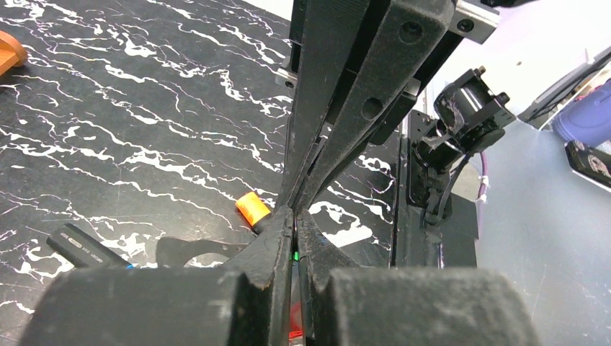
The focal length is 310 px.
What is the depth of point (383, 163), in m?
0.463
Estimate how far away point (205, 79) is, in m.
0.447
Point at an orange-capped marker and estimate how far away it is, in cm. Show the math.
Pixel: (255, 210)
Endpoints: (246, 218), (265, 204)
Size in pixels = sqrt((265 - 246)^2 + (218 - 204)^2) = 24 px
Actual size ≈ 2.6 cm
Distance from the camera = focal length * actual size / size in pixels = 310 * 2.6 / 24 = 33.6 cm
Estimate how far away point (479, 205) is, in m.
0.474
